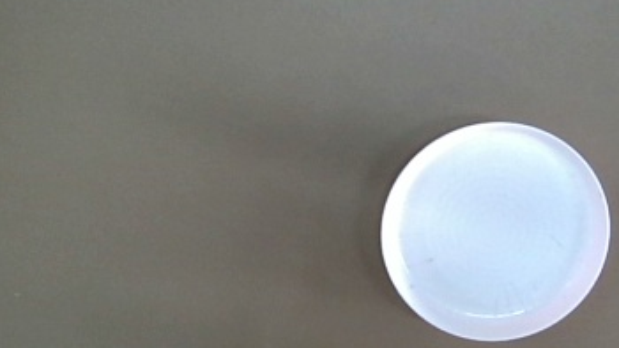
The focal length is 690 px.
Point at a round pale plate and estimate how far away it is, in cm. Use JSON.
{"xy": [496, 212], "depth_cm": 56.3}
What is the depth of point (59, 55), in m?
0.540
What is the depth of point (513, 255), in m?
0.570
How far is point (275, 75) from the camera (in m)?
0.544
